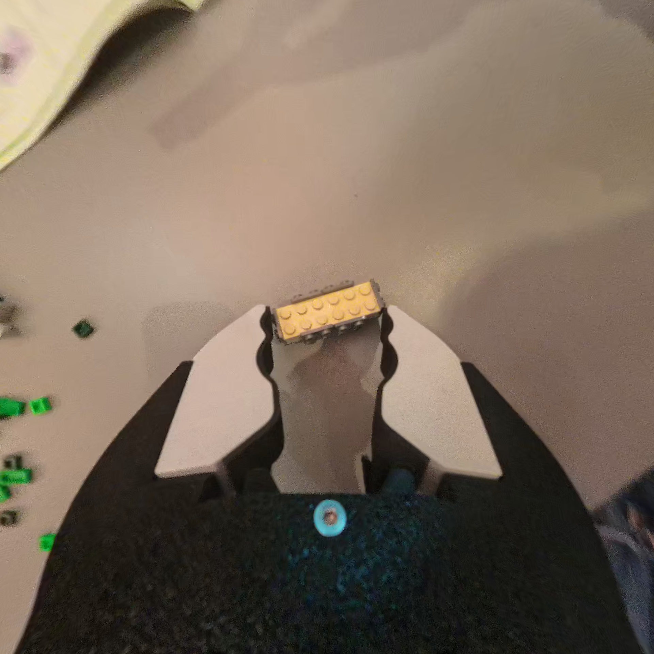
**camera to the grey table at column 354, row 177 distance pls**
15.4 centimetres

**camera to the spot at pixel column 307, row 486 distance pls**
16.2 centimetres

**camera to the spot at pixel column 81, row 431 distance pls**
15.8 centimetres

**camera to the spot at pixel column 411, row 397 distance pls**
7.9 centimetres

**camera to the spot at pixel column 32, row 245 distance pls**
15.4 centimetres

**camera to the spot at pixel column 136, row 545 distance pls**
4.9 centimetres

